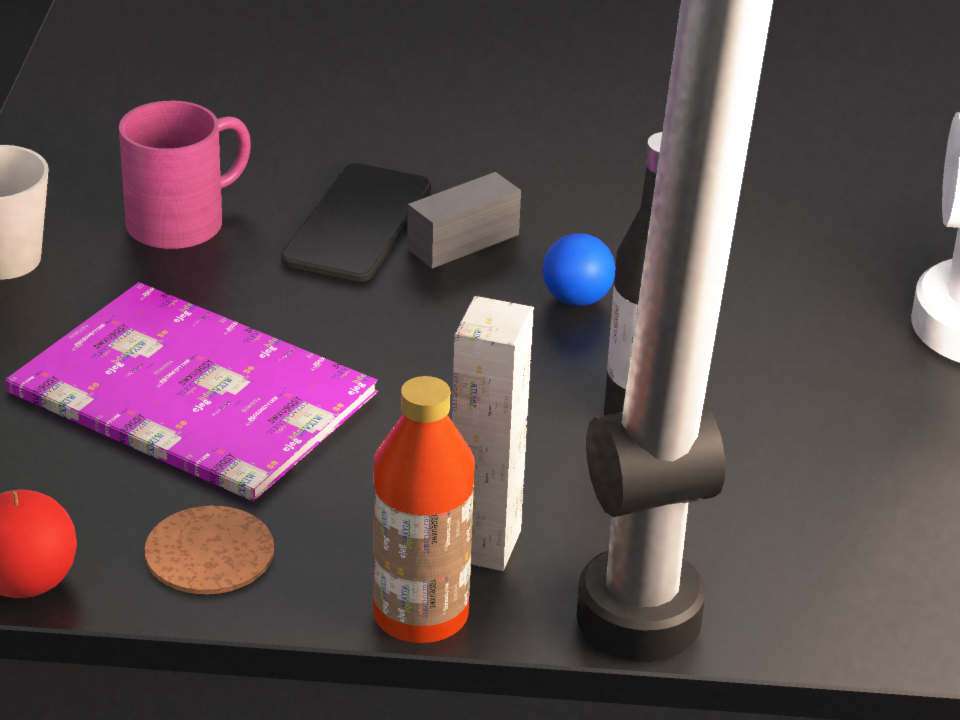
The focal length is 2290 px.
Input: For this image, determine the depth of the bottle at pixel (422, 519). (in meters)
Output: 1.42
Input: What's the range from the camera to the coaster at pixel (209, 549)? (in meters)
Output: 1.55
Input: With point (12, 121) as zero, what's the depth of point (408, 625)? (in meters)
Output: -0.52
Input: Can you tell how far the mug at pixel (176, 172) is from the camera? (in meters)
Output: 1.81
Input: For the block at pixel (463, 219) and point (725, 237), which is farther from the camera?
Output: block at pixel (463, 219)
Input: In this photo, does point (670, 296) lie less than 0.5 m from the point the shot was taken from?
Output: no
